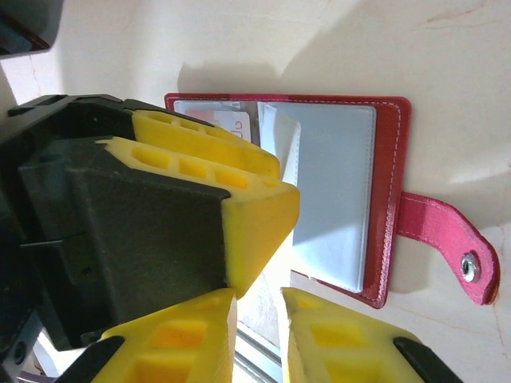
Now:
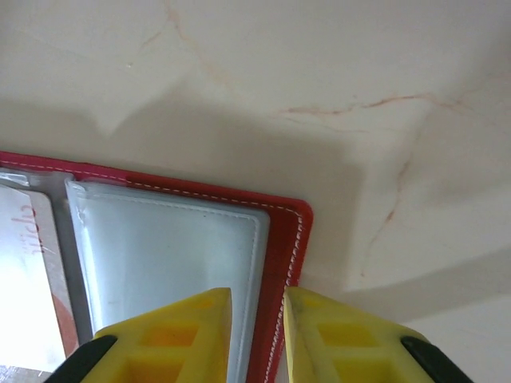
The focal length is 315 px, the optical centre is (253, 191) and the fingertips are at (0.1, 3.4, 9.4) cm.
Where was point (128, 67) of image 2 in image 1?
[317, 21]
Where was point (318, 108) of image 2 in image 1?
[453, 12]
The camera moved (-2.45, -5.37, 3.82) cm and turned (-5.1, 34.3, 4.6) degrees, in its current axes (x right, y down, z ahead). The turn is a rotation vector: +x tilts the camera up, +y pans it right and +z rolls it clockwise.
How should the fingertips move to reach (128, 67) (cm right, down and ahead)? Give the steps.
Match in image 1: (317, 21)
Lens distortion: small
With the camera's turn undone = (317, 21) rotated by (5.1, -34.3, -4.6) degrees = (101, -30)
Shift in y = -30 - 67 = -97 px
Pixels from centre = -30 - 191 = -221 px
Depth = (focal length · move down - pixels from centre · move ahead) / shift = (315 · (-5.37) - (-221) · 3.82) / (-97) = (-1691.55 - (-844.22)) / (-97) = -847.33 / (-97) = 8.7 cm
Right of the camera = (x - centre x) · depth / focal length = (128 - 253) · 8.7 / 315 = -3.5 cm
Down from the camera = (y - centre y) · depth / focal length = (67 - 191) · 8.7 / 315 = -3.4 cm
Offset = (right, down, depth) - fingertips = (-3.5, -3.4, 8.7) - (0.1, 3.4, 9.4) = (-3.6, -6.8, -0.7) cm
Between the fingers? no
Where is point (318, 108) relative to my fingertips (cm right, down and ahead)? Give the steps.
Match in image 1: (453, 12)
Lens distortion: small
With the camera's turn undone = (453, 12) rotated by (5.1, -34.3, -4.6) degrees = (233, -3)
Shift in y = -3 - 108 = -111 px
Pixels from centre = -3 - 191 = -194 px
Depth = (focal length · move down - pixels from centre · move ahead) / shift = (315 · (-5.37) - (-194) · 3.82) / (-111) = (-1691.55 - (-741.08)) / (-111) = -950.47 / (-111) = 8.6 cm
Right of the camera = (x - centre x) · depth / focal length = (318 - 253) · 8.6 / 315 = 1.8 cm
Down from the camera = (y - centre y) · depth / focal length = (108 - 191) · 8.6 / 315 = -2.3 cm
Offset = (right, down, depth) - fingertips = (1.8, -2.3, 8.6) - (0.1, 3.4, 9.4) = (1.7, -5.7, -0.8) cm
Between the fingers? no
